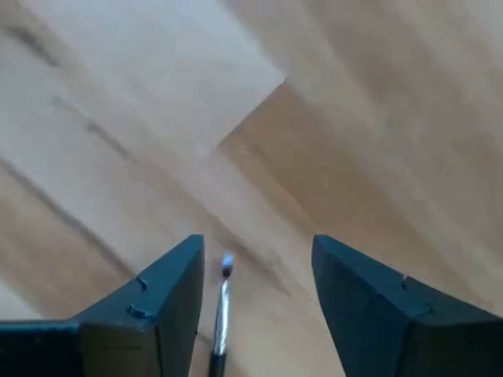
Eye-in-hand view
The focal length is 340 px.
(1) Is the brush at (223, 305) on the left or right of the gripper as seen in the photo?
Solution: left
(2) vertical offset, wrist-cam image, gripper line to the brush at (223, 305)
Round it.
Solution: down by 1 inch
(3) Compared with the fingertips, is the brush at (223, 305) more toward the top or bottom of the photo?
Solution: bottom
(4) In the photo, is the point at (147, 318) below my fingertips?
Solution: yes
